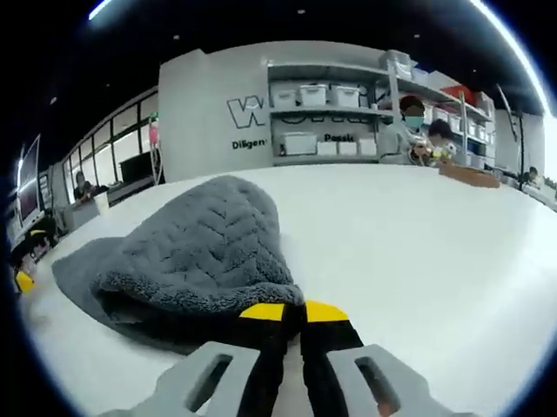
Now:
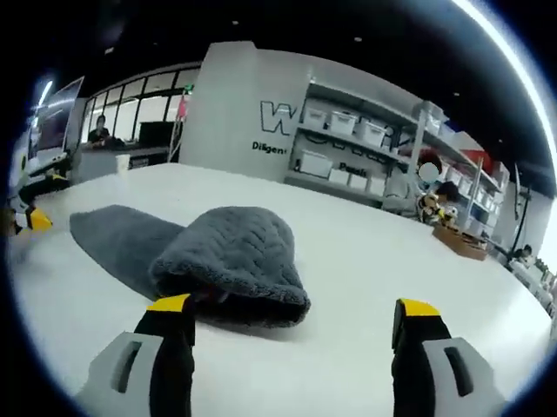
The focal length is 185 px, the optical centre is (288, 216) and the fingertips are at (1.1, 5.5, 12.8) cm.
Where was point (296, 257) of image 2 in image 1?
[281, 229]
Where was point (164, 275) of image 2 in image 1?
[102, 295]
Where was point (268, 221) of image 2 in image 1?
[231, 188]
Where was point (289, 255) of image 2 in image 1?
[267, 231]
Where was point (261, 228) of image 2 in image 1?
[221, 200]
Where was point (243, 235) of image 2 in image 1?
[198, 217]
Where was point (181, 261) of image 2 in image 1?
[108, 272]
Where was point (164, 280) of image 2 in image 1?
[105, 301]
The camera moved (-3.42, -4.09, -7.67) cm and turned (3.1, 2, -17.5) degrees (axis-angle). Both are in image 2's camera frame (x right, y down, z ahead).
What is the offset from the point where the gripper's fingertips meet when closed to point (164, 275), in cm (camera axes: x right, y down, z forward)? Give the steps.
Same point in image 1: (102, 295)
Lens distortion: too large to triangulate
Estimated depth ≈ 14.4 cm
Right of the camera ≈ -12.0 cm
Down from the camera ≈ 5.8 cm
From the fingertips = (right, down, depth) - fingertips = (-12.0, 5.8, 14.4) - (1.1, 5.5, 12.8) = (-13.1, 0.3, 1.6) cm
If I closed now, would that point be between the fingertips? no
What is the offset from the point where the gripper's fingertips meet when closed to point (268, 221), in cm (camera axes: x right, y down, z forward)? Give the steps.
Same point in image 1: (231, 188)
Lens distortion: small
Without the rotation = (231, 188) rotated by (-3.1, -2, 17.5) degrees = (234, 181)
Shift in y = 181 - 221 = -40 px
Pixels from centre = 181 - 216 = -35 px
Depth = (focal length · move down - pixels from centre · move ahead) / shift = (185 · (-4.09) - (-35) · (-7.67)) / (-40) = (-756.65 - 268.45) / (-40) = -1025.1 / (-40) = 25.6 cm
Right of the camera = (x - centre x) · depth / focal length = (268 - 288) · 25.6 / 185 = -2.8 cm
Down from the camera = (y - centre y) · depth / focal length = (221 - 216) · 25.6 / 185 = 0.7 cm
From the fingertips = (right, down, depth) - fingertips = (-2.8, 0.7, 25.6) - (1.1, 5.5, 12.8) = (-3.9, -4.8, 12.8) cm
If I closed now, would that point be between the fingertips? no
